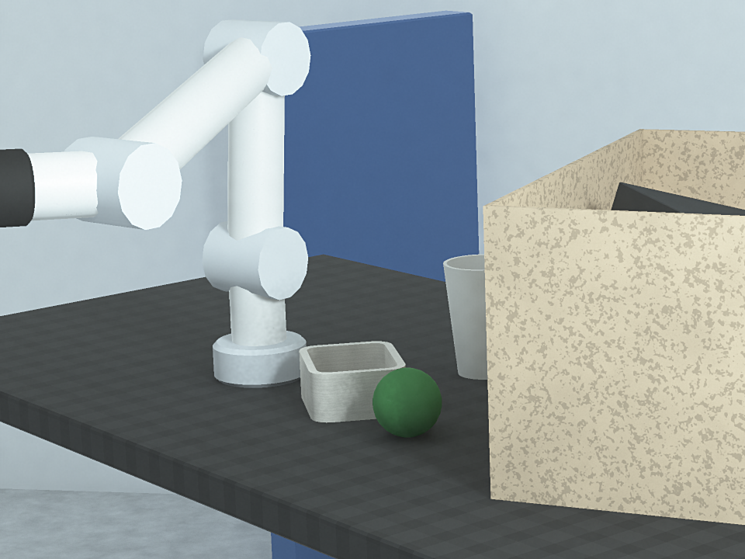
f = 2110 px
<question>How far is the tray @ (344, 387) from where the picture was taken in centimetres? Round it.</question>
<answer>It's about 177 centimeters away.</answer>
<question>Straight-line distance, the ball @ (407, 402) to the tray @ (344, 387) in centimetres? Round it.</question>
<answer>roughly 9 centimeters</answer>
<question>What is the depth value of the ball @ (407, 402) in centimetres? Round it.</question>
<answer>The camera is 170 centimeters from the ball @ (407, 402).</answer>
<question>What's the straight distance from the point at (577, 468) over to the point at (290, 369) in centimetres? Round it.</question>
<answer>Straight line: 44 centimeters.</answer>
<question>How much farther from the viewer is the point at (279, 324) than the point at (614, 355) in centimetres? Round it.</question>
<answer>41 centimeters more distance.</answer>
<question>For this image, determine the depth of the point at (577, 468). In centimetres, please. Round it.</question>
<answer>The point at (577, 468) sits about 153 centimeters away.</answer>
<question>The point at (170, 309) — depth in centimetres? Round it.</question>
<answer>222 centimeters or so.</answer>
